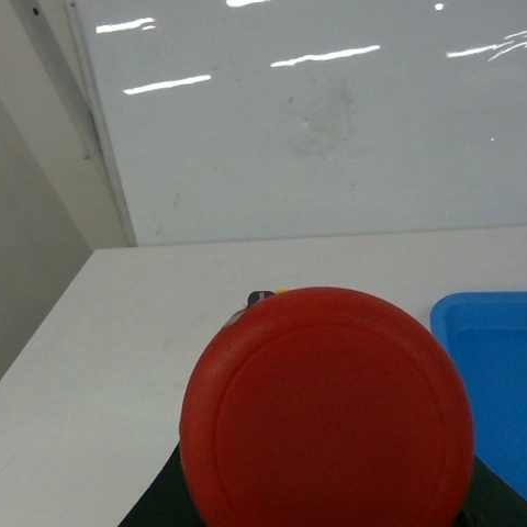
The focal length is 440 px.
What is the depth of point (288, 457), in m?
0.062
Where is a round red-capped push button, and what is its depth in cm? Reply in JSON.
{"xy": [327, 408], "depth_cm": 6.2}
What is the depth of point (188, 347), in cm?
52.2
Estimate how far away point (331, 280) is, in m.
0.551
